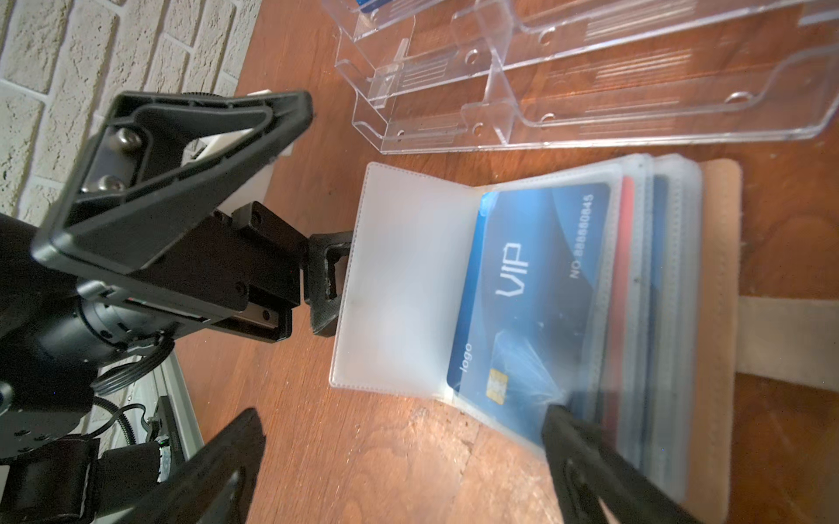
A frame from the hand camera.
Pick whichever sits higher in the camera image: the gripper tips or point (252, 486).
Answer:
the gripper tips
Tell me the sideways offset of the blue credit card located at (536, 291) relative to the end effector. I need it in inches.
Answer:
2 inches right
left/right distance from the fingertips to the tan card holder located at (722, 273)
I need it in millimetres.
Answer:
99 millimetres right
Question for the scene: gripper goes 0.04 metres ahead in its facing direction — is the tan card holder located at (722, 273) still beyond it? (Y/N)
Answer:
N
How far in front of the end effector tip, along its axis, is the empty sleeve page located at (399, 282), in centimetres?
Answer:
around 5 centimetres
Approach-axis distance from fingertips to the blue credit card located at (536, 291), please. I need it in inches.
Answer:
around 1 inch
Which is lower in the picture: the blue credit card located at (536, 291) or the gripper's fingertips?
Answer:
the gripper's fingertips
